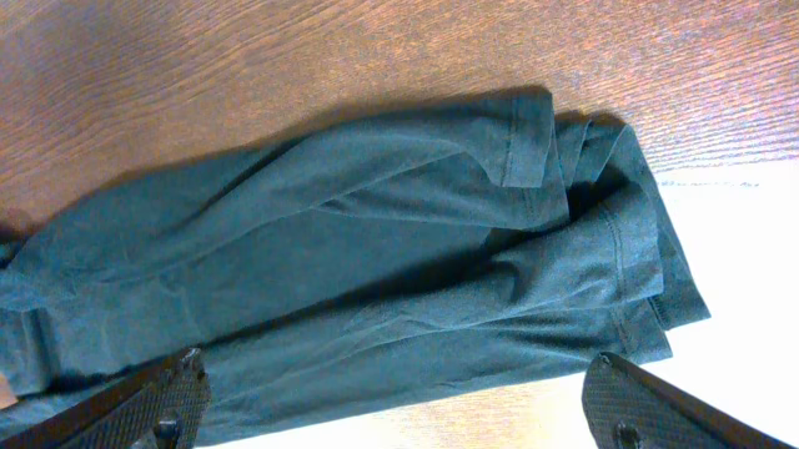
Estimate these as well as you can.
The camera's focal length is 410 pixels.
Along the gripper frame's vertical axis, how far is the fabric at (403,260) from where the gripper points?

Down 7.6 centimetres

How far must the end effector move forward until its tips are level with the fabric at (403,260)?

18.7 centimetres

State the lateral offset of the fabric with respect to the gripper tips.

Right 0.5 centimetres

